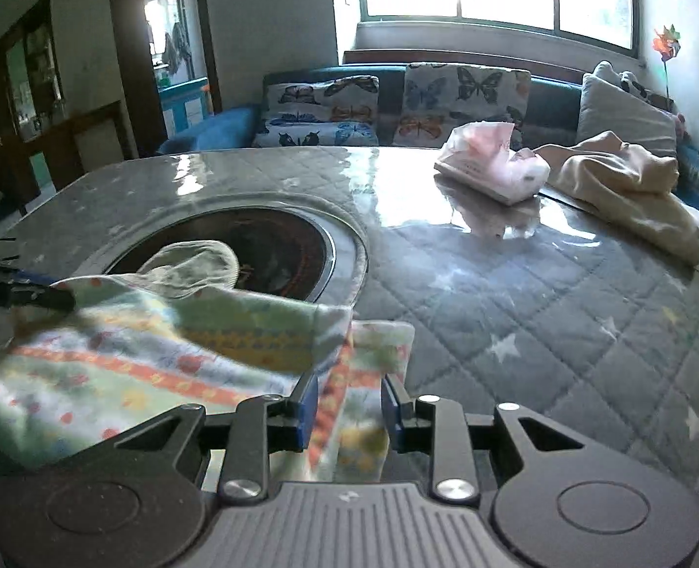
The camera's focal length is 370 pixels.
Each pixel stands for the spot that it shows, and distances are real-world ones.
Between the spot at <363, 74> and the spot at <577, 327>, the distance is 182.9 cm.
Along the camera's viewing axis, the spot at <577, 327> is 21.3 cm out.
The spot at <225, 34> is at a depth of 174.0 cm.
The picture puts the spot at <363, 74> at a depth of 166.5 cm.
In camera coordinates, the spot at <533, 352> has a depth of 20.1 cm.
